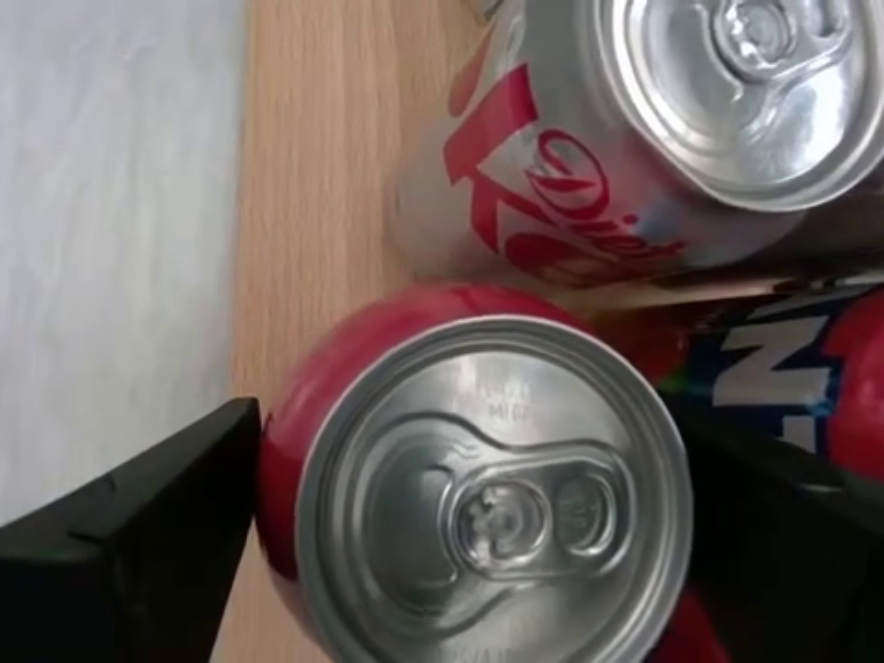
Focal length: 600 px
Sliding a ruler held flat across the picture from its bottom edge upward, which of the Diet Coke can at 671,127 or the red can at 477,498 does the ruler reach first? Answer: the red can
In 'from the camera, the Diet Coke can at 671,127 is on the ___ of the red can at 477,498', which option is correct, right or left? Answer: right
Which direction, right or left, would the red can at 477,498 need to go to end up on the other side of the Diet Coke can at 671,127 as seen by the camera? Answer: right
